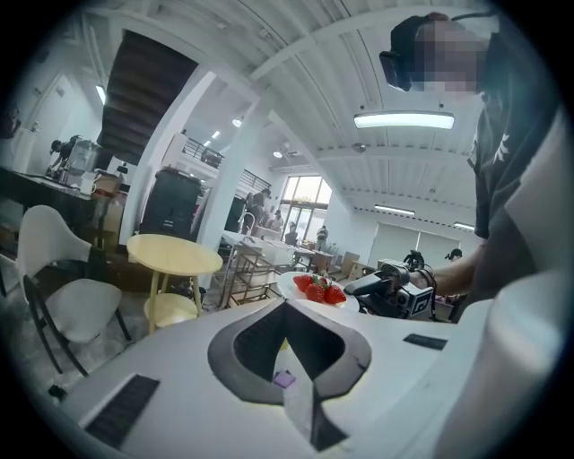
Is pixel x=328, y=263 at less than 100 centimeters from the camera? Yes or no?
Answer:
no
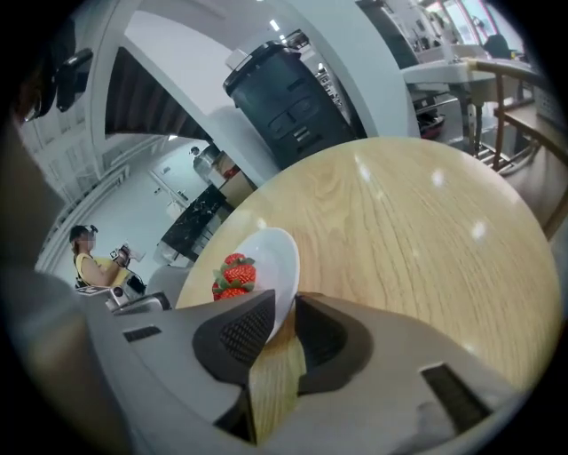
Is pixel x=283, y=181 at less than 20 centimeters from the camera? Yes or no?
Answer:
no
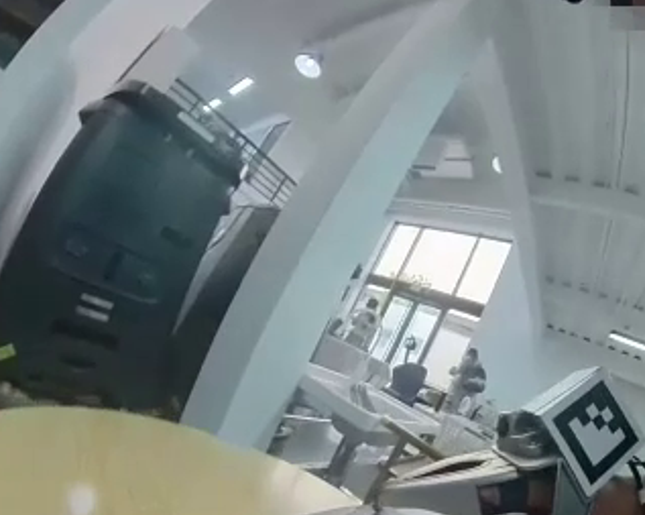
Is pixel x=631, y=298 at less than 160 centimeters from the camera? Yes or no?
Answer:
no
